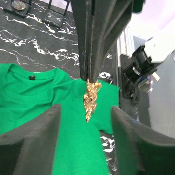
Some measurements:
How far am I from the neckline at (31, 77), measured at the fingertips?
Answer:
34.1 centimeters.
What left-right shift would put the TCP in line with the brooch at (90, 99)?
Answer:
Right: 0.6 centimeters.
